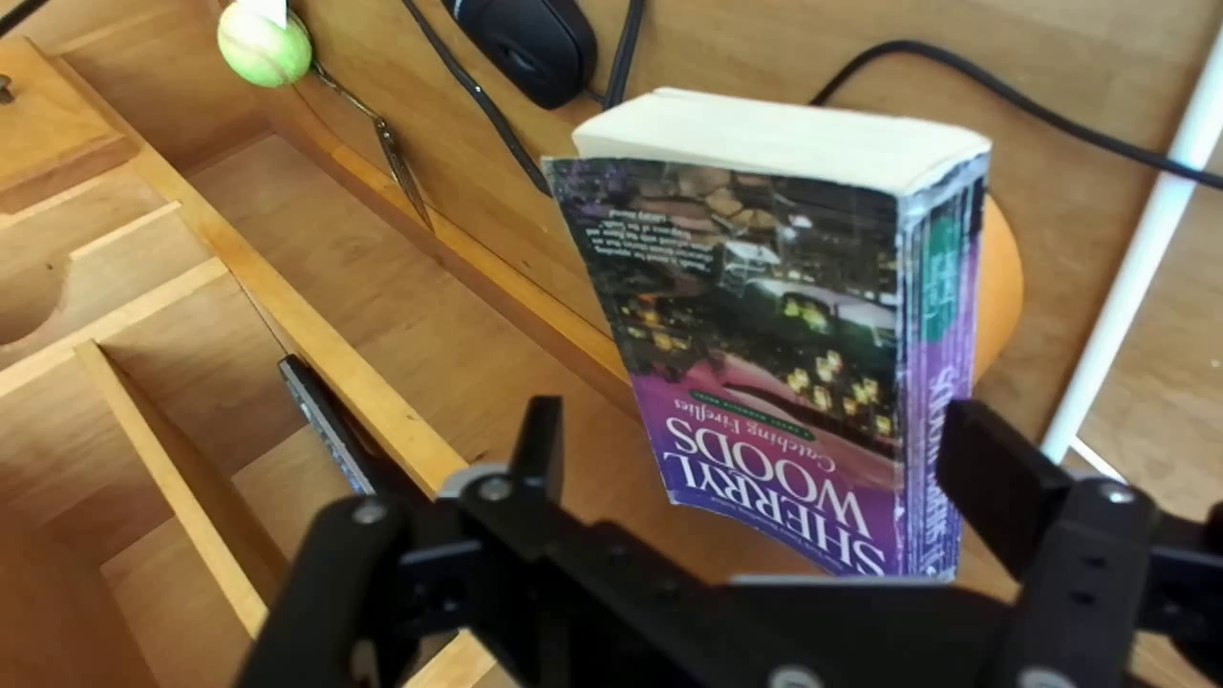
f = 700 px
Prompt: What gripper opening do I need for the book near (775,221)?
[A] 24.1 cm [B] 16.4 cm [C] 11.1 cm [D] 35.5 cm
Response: C

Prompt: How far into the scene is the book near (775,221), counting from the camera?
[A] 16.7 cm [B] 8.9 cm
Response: A

